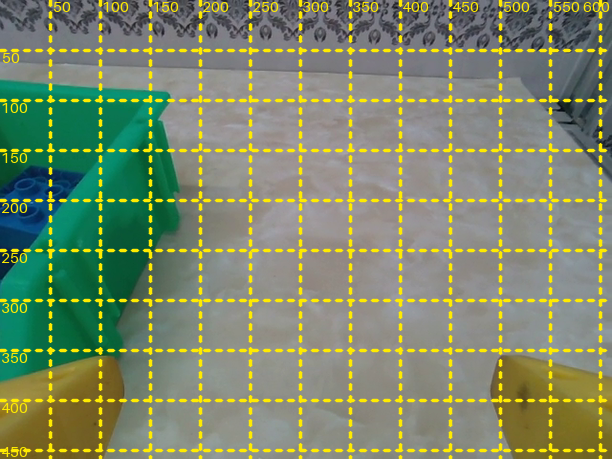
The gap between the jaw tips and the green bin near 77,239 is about 0.102m.
